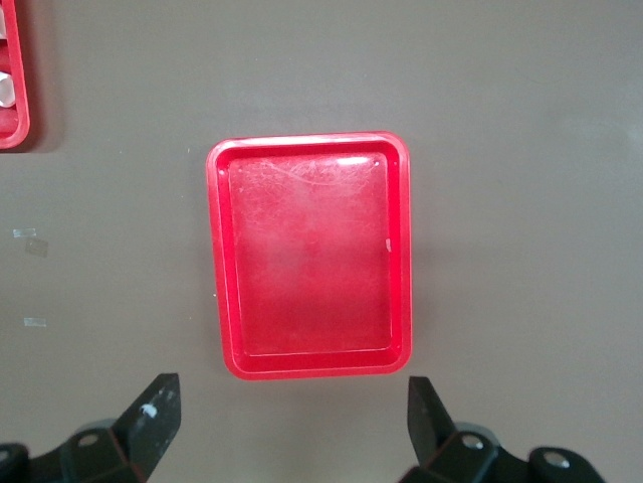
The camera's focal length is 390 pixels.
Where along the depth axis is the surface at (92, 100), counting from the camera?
52.2 cm.
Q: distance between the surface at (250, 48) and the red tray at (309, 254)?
28.7 cm.
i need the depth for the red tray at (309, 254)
55.5 cm.
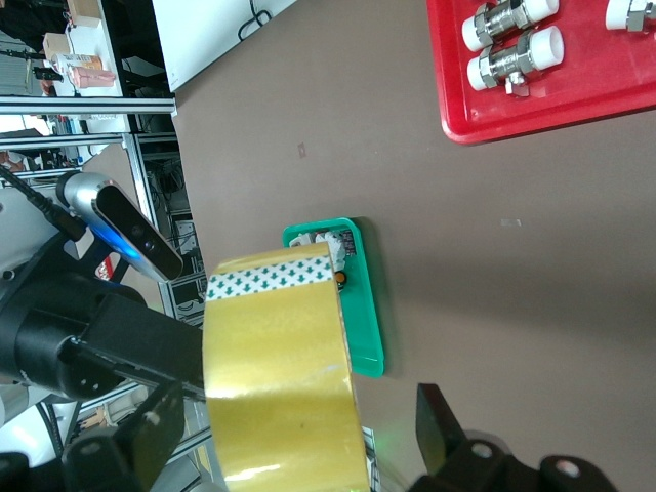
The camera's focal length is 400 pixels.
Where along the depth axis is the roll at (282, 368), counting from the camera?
13.6 cm.
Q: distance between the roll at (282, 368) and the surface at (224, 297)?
3.5 cm.
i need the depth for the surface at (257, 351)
13.7 cm.
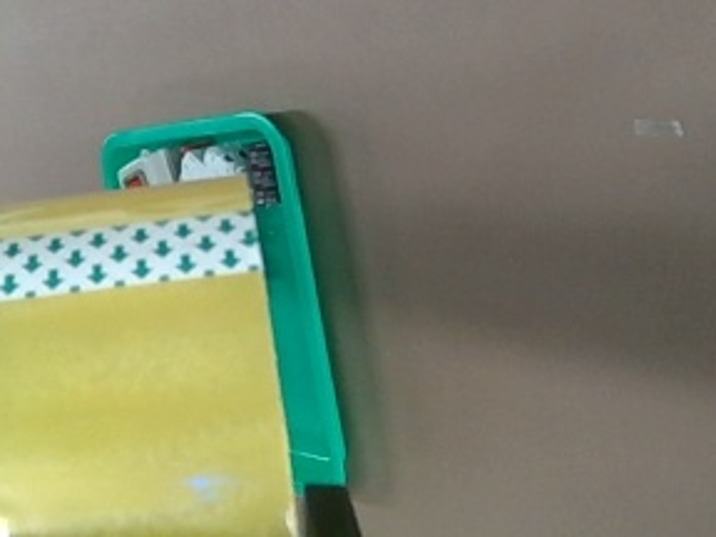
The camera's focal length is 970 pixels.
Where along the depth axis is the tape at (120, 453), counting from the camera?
13.2 cm.
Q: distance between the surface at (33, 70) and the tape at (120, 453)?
98.4 cm.
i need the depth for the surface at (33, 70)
102.6 cm.
